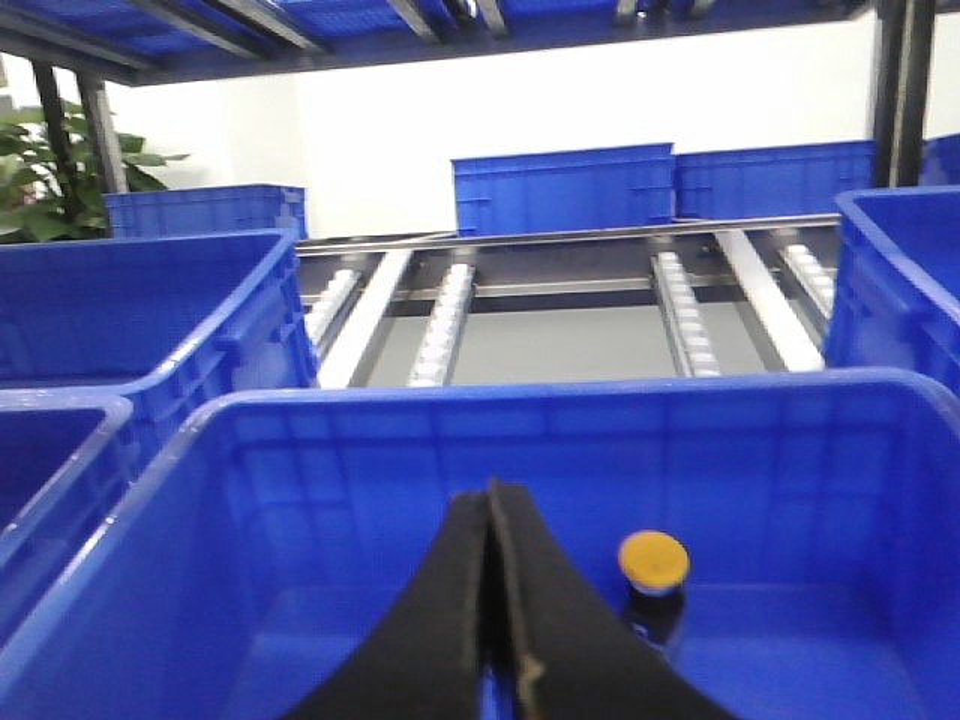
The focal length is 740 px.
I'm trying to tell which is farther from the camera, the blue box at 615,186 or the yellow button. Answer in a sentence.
For the blue box at 615,186 versus the yellow button, the deeper object is the blue box.

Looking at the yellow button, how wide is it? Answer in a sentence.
From the image, the width of the yellow button is estimated at 1.5 in.

